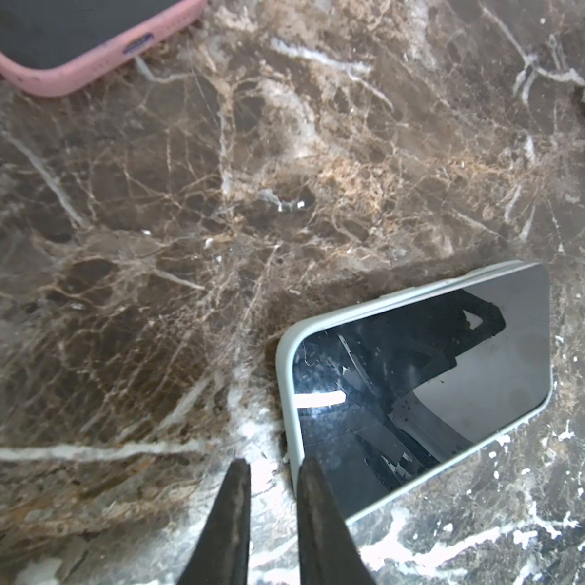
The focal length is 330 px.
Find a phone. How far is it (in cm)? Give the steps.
Pixel: (411, 374)
Endpoints: (394, 293), (447, 467)
Size in pixels = sqrt((447 - 394)^2 + (467 - 293)^2) = 182 px
Actual size: about 7.6 cm
Depth = focal length * actual size / size in pixels = 330 * 7.6 / 182 = 13.8 cm
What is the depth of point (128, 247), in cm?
10.6
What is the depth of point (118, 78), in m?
0.11
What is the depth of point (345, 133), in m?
0.14
